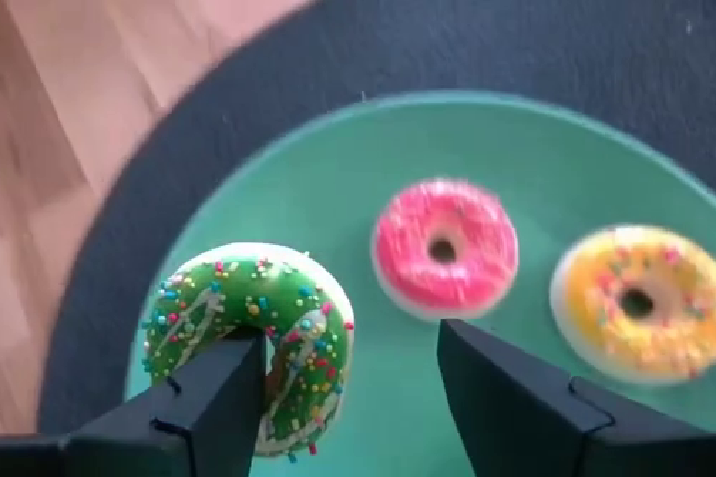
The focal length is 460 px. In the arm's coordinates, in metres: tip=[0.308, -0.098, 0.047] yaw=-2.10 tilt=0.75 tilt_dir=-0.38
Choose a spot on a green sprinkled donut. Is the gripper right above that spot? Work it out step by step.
Green sprinkled donut: pixel (249, 284)
Going straight down, the gripper lands at: (362, 336)
Gap right in the picture ≈ -0.023 m
Gap up in the picture ≈ 0.007 m
Picture right, in the arm's axes = (cos(yaw), sin(yaw)) = (cos(-2.10), sin(-2.10)) = (-0.505, -0.863)
Picture up, in the arm's axes = (-sin(yaw), cos(yaw)) = (0.863, -0.505)
Move = gap right × picture right + gap up × picture up = -0.023 × (-0.505, -0.863) + 0.007 × (0.863, -0.505) = (0.018, 0.016) m
New position = tip + move = (0.308, -0.098) + (0.018, 0.016) = (0.326, -0.082) m
Distance to move = √(0.018² + 0.016²) = 0.024 m
Lined up (within 0.02 m)? 0.024 ≥ 0.02, so no
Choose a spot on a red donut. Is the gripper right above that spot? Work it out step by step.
Red donut: pixel (443, 237)
Going straight down, the gripper lands at: (362, 336)
Gap right in the picture ≈ 0.028 m
Gap up in the picture ≈ 0.044 m
Picture right, in the arm's axes = (cos(yaw), sin(yaw)) = (cos(-2.10), sin(-2.10)) = (-0.505, -0.863)
Picture up, in the arm's axes = (-sin(yaw), cos(yaw)) = (0.863, -0.505)
Move = gap right × picture right + gap up × picture up = 0.028 × (-0.505, -0.863) + 0.044 × (0.863, -0.505) = (0.024, -0.046) m
New position = tip + move = (0.308, -0.098) + (0.024, -0.046) = (0.332, -0.144) m
Distance to move = √(0.024² + (-0.046)²) = 0.052 m
Lined up (within 0.02 m)? 0.052 ≥ 0.02, so no
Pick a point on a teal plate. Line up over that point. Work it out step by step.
Teal plate: pixel (580, 180)
Going straight down, the gripper lands at: (362, 336)
Gap right in the picture ≈ 0.080 m
Gap up in the picture ≈ 0.067 m
Picture right, in the arm's axes = (cos(yaw), sin(yaw)) = (cos(-2.10), sin(-2.10)) = (-0.505, -0.863)
Picture up, in the arm's axes = (-sin(yaw), cos(yaw)) = (0.863, -0.505)
Move = gap right × picture right + gap up × picture up = 0.080 × (-0.505, -0.863) + 0.067 × (0.863, -0.505) = (0.017, -0.103) m
New position = tip + move = (0.308, -0.098) + (0.017, -0.103) = (0.325, -0.201) m
Distance to move = √(0.017² + (-0.103)²) = 0.104 m
Lined up before the move (within 0.02 m)? 0.104 ≥ 0.02, so no
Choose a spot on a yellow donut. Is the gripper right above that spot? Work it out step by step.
Yellow donut: pixel (642, 301)
Going straight down, the gripper lands at: (362, 336)
Gap right in the picture ≈ 0.092 m
Gap up in the picture ≈ 0.020 m
Picture right, in the arm's axes = (cos(yaw), sin(yaw)) = (cos(-2.10), sin(-2.10)) = (-0.505, -0.863)
Picture up, in the arm's axes = (-sin(yaw), cos(yaw)) = (0.863, -0.505)
Move = gap right × picture right + gap up × picture up = 0.092 × (-0.505, -0.863) + 0.020 × (0.863, -0.505) = (-0.029, -0.089) m
New position = tip + move = (0.308, -0.098) + (-0.029, -0.089) = (0.279, -0.187) m
Distance to move = √((-0.029)² + (-0.089)²) = 0.094 m
Lined up (within 0.02 m)? 0.094 ≥ 0.02, so no
